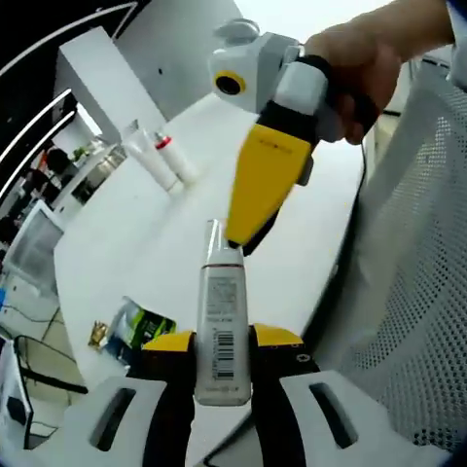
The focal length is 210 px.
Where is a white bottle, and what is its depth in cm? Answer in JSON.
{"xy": [223, 360], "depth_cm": 8.3}
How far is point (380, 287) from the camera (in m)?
0.166
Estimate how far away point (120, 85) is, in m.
2.084
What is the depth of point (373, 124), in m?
0.125
